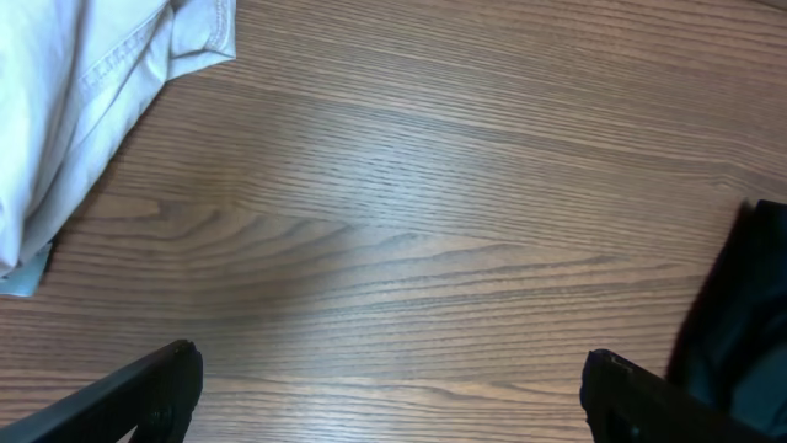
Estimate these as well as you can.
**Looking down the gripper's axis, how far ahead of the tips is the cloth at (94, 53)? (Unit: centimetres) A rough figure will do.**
about 15 cm

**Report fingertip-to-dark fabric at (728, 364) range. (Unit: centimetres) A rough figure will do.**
about 43 cm

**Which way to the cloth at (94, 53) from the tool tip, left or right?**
left

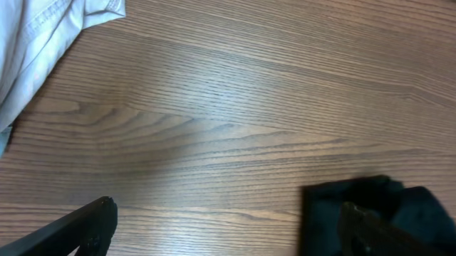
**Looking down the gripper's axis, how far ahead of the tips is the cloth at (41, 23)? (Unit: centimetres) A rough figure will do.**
about 15 cm

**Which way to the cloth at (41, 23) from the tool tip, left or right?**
left

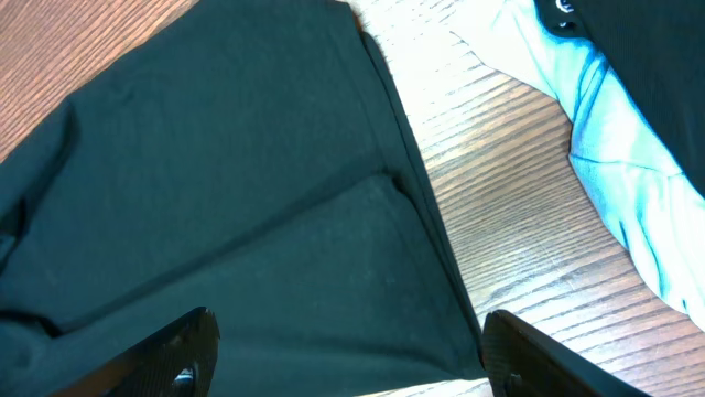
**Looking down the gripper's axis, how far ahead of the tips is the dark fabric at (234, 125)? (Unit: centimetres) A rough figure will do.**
about 20 cm

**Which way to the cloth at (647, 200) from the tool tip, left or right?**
right

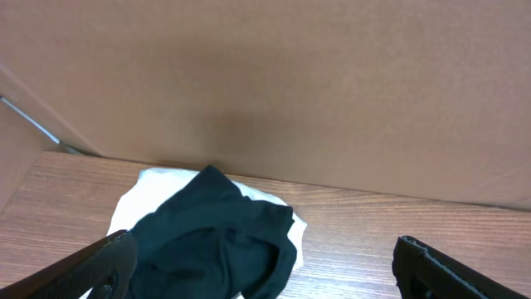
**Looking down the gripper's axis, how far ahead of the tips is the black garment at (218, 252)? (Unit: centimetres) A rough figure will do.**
about 17 cm

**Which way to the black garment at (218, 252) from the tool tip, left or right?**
left

